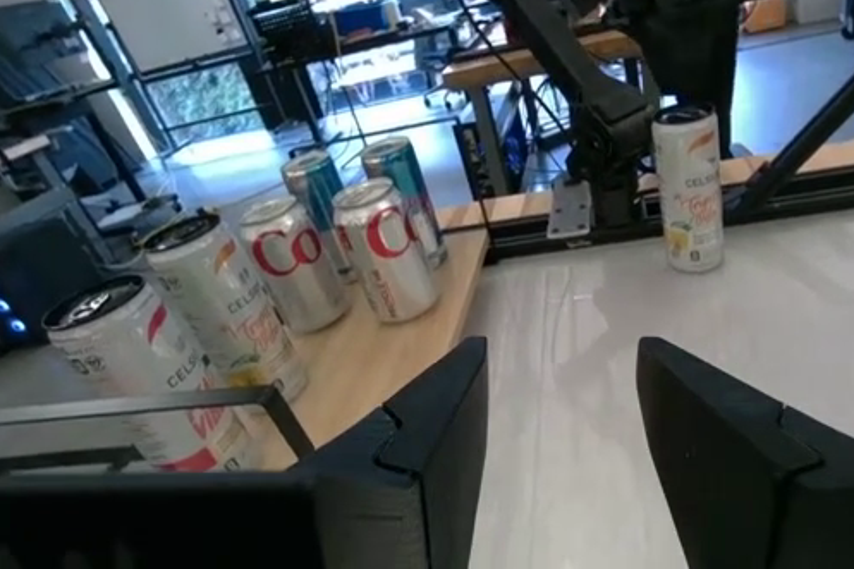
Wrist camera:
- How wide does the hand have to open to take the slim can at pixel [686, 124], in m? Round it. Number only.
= 0.05
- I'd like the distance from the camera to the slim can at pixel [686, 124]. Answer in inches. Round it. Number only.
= 19
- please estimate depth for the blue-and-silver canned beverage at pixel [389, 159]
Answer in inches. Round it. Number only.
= 21
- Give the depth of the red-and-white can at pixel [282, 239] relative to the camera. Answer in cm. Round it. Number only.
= 48
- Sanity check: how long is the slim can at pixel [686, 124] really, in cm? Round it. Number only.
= 15
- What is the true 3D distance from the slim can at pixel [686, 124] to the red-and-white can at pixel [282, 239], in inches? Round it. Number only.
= 14
